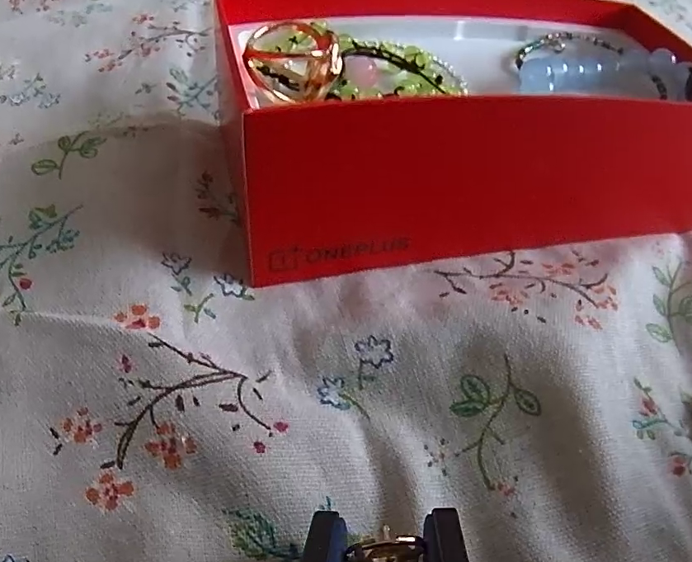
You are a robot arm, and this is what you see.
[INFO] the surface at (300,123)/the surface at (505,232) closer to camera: surface at (300,123)
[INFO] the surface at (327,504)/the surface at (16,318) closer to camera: surface at (327,504)
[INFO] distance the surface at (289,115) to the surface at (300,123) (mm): 4
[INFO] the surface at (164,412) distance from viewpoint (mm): 133
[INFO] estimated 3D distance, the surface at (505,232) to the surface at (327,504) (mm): 101
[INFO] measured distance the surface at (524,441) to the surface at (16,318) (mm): 140
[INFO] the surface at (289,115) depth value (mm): 136
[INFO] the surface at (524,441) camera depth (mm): 140
